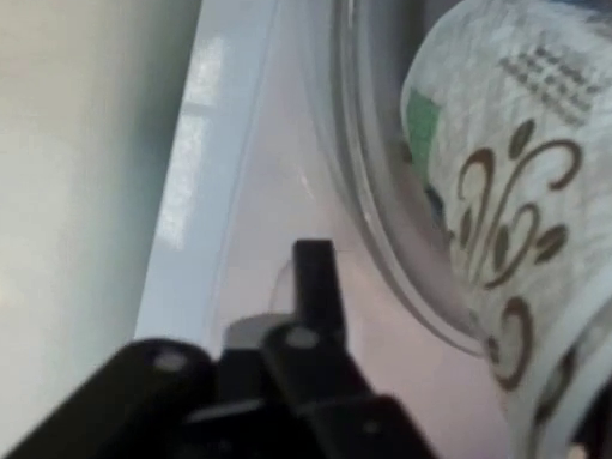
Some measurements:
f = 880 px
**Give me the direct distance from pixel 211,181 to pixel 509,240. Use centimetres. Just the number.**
10.4

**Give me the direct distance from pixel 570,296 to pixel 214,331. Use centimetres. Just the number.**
12.5

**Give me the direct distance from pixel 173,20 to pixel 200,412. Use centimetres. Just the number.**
16.2

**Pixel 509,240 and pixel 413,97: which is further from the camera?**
pixel 413,97

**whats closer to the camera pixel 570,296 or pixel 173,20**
pixel 570,296

